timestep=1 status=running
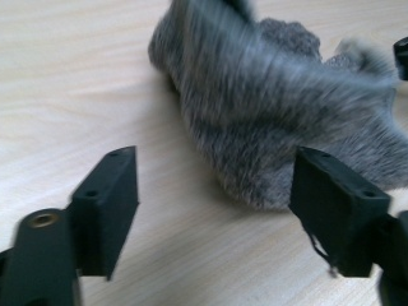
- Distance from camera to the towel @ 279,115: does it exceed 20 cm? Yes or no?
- No
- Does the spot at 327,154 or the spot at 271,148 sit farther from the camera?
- The spot at 271,148 is further.
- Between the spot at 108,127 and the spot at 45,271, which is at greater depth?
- The spot at 108,127 sits farther back.
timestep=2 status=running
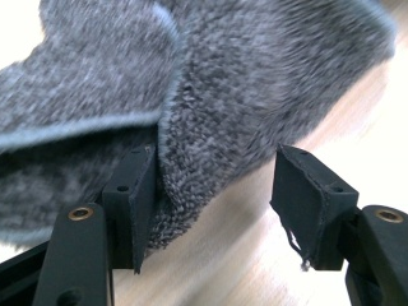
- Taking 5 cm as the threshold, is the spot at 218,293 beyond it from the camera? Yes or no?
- Yes
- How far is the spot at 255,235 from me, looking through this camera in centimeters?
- It's roughly 11.6 cm from the lens.
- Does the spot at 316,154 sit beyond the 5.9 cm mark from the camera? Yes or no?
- Yes
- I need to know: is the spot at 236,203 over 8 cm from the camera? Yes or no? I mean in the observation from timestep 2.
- Yes
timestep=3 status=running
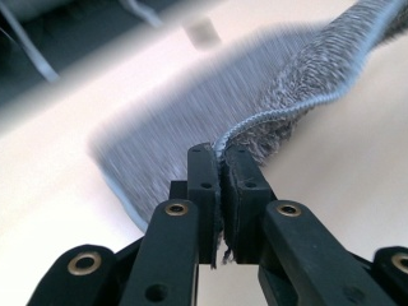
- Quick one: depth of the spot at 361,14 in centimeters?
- Somewhere near 18.3 cm.
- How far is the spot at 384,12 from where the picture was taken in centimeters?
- Its depth is about 18.0 cm.
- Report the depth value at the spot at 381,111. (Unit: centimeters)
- I'd say 32.9 cm.
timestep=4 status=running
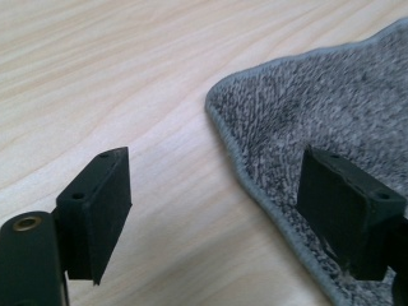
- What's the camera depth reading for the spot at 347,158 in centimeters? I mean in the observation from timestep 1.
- I'd say 16.3 cm.
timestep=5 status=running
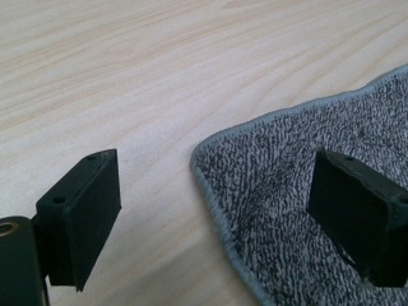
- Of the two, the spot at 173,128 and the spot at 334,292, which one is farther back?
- The more distant is the spot at 173,128.
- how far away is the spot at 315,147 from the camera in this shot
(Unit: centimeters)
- 14.6 cm, roughly.
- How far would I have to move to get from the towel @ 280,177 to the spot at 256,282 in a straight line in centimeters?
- Close to 4.8 cm.
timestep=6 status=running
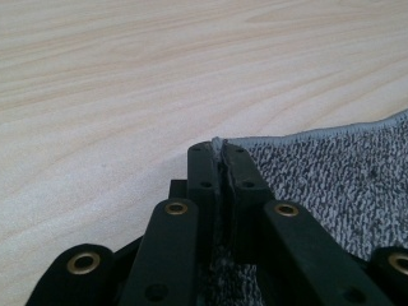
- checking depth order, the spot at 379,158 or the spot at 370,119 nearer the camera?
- The spot at 379,158.
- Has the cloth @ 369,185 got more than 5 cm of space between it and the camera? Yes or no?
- Yes
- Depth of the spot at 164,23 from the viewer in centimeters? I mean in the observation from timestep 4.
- Roughly 17.6 cm.
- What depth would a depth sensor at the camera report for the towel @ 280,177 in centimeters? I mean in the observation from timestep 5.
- That's 13.3 cm.
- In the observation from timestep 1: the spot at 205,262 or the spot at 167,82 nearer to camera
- The spot at 205,262.
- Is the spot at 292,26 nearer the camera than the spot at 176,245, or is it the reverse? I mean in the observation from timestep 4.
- It's the spot at 176,245.
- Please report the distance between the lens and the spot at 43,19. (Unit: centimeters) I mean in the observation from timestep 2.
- Estimated at 15.8 cm.
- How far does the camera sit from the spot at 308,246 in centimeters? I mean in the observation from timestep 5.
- About 12.1 cm from the camera.
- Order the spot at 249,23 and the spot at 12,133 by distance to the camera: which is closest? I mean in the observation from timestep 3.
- The spot at 12,133 is the nearer one.
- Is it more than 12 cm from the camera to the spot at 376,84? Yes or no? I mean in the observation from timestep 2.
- Yes
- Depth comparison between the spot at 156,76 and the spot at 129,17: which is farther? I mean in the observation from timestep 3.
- The more distant is the spot at 129,17.
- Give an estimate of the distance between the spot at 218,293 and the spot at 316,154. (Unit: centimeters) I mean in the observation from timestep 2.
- Estimated: 7.3 cm.
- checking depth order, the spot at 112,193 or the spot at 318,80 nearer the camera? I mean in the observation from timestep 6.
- The spot at 112,193.
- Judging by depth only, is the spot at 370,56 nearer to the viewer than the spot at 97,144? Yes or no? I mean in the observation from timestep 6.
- No
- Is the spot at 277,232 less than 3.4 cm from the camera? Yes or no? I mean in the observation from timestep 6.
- No
